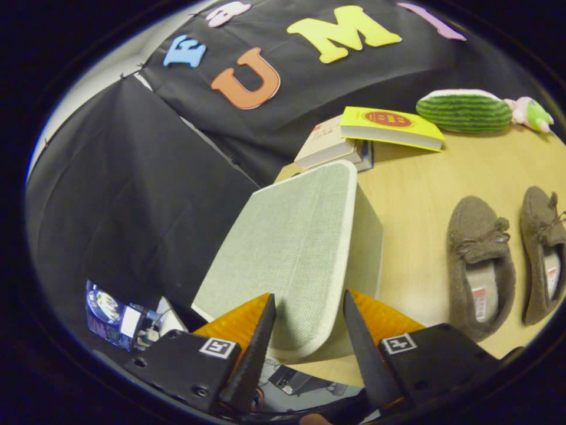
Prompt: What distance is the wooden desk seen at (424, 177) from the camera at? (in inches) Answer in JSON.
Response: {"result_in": 13.0}

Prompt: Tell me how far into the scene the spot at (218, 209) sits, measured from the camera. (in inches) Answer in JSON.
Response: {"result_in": 40.1}

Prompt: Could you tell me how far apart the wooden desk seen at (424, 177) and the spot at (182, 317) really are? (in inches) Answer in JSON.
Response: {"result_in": 44.7}

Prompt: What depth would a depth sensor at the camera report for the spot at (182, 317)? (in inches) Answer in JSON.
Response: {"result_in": 28.6}

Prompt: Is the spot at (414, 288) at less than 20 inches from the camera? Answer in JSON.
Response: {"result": true}

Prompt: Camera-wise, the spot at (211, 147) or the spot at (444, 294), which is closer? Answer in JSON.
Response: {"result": "spot at (444, 294)"}

